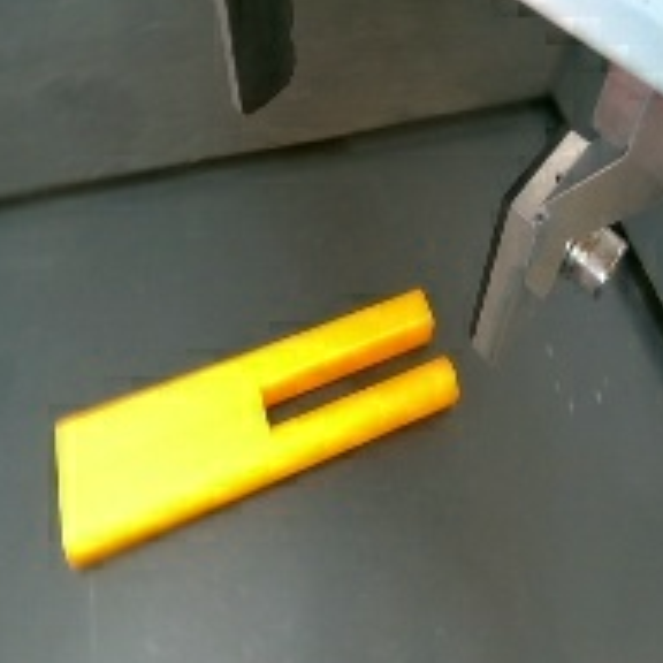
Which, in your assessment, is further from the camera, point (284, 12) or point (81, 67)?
point (81, 67)

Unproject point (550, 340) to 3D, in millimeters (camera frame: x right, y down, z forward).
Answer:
(99, 3, 240)

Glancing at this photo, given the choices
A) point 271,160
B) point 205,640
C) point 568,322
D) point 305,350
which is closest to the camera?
point 205,640

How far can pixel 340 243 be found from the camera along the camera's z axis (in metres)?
0.259

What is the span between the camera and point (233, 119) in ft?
0.872

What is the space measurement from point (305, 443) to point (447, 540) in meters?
0.060

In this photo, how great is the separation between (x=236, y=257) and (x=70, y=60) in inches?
4.07

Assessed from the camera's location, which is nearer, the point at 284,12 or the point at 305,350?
the point at 284,12

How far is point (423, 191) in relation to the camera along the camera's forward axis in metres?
0.273

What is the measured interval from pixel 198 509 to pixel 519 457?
0.126 m

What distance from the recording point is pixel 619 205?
0.101 m

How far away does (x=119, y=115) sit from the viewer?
0.840 feet

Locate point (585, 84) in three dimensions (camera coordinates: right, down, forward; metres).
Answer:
(0.137, -0.100, 0.281)

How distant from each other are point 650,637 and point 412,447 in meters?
0.097

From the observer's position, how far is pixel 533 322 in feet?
0.800

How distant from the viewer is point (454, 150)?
0.940ft

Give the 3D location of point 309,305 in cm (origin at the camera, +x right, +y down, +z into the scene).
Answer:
(-1.0, -0.9, 24.4)

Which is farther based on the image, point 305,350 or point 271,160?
point 271,160

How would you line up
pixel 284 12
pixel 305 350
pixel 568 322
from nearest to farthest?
pixel 284 12 < pixel 305 350 < pixel 568 322

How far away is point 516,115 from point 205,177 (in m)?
0.174

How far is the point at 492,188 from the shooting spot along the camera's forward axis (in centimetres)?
27.6

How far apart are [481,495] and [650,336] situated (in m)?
0.104

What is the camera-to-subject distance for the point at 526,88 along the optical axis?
0.951 feet
